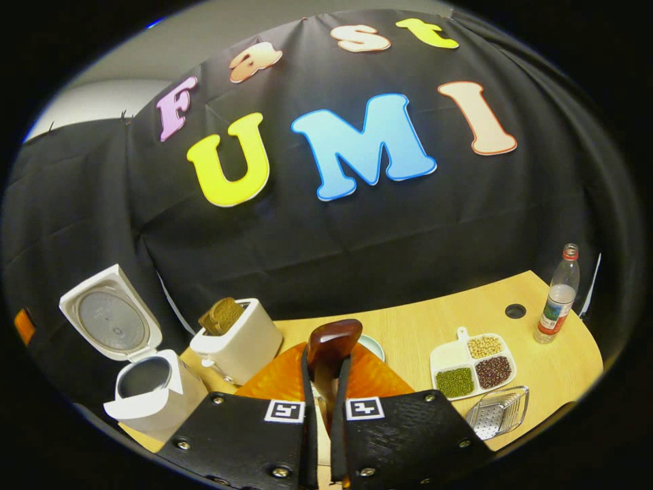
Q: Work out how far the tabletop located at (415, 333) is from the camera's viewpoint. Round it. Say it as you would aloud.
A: Forty-two centimetres
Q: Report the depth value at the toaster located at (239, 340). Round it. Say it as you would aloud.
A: Forty centimetres
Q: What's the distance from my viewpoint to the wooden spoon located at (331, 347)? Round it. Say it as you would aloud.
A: Ten centimetres
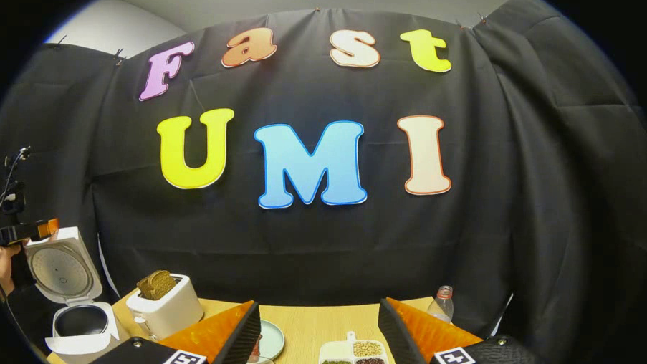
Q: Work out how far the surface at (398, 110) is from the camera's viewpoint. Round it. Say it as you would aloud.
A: Seventy-three centimetres
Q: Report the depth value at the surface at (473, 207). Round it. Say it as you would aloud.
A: Sixty-seven centimetres
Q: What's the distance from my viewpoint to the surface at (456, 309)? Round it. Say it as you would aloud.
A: Sixty-one centimetres
